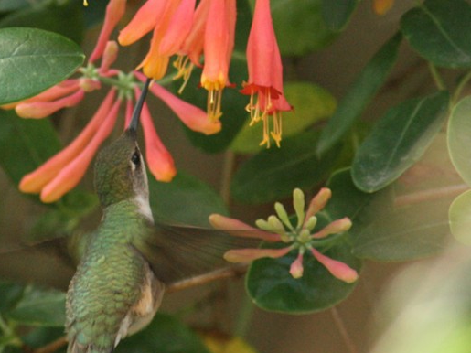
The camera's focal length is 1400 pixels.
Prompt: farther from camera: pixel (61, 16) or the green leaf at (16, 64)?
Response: pixel (61, 16)

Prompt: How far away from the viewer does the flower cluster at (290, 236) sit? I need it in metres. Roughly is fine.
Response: about 0.36 metres

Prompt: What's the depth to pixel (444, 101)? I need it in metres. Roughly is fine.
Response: about 0.37 metres

